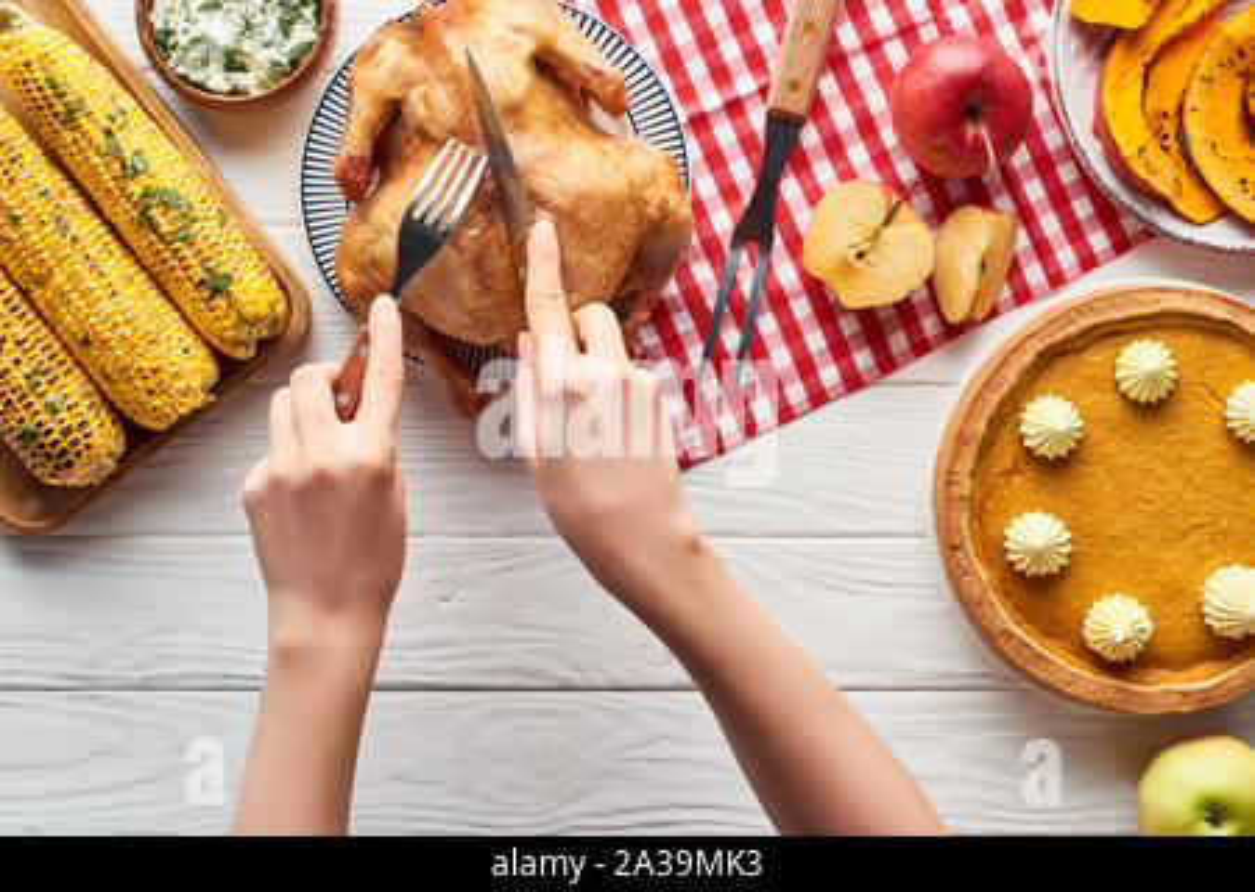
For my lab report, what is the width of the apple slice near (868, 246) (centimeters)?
That'd be about 6.7 centimeters.

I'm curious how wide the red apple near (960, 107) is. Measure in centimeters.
7.8 centimeters wide.

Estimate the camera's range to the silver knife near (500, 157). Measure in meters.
0.892 meters, roughly.

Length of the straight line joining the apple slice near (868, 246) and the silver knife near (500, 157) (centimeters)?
That's roughly 23.2 centimeters.

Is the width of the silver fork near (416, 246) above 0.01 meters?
Yes

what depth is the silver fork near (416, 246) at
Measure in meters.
0.894 meters from the camera.

